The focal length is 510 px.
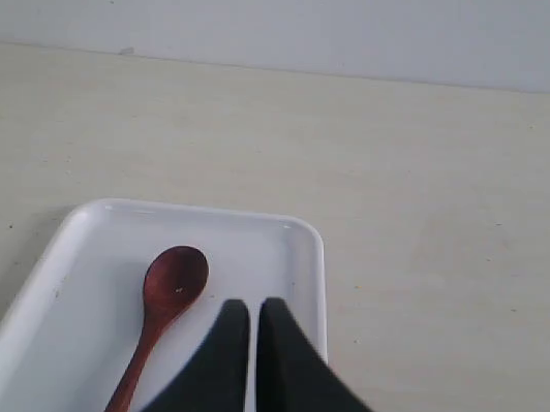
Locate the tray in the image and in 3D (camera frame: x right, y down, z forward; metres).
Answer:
[288, 246], at (0.011, 0.031, 0.395)

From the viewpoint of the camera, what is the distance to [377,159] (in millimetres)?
507

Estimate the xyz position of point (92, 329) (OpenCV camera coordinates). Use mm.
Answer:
(-114, 78, 319)

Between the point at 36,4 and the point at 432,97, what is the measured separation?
500 millimetres

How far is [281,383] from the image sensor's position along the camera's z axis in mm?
85

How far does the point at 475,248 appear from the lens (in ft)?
1.35

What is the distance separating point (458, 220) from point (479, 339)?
0.412ft

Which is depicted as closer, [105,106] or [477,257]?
[477,257]

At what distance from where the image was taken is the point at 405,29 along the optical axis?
0.62 metres

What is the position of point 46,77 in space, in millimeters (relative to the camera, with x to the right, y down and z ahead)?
(-271, -152, 599)

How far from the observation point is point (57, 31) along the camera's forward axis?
2.111 ft

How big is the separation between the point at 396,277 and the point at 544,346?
101 millimetres

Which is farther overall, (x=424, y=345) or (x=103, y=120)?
(x=103, y=120)

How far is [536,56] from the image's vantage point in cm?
63.1

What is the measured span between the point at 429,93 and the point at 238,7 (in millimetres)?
258

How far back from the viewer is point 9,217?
397mm

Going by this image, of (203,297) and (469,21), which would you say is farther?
(469,21)

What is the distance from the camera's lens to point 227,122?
1.792 ft
